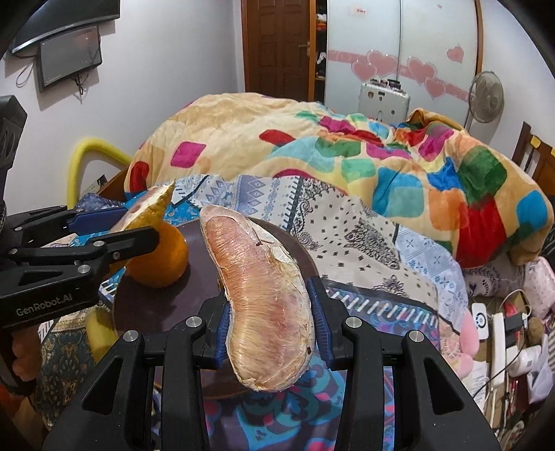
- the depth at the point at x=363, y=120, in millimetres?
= 764
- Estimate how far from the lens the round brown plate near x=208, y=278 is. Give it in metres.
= 0.199
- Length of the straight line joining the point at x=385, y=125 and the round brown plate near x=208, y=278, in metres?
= 0.949
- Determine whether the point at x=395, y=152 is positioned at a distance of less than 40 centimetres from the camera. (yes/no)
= no
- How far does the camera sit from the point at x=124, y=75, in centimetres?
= 84.0
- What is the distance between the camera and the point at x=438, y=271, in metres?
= 0.310
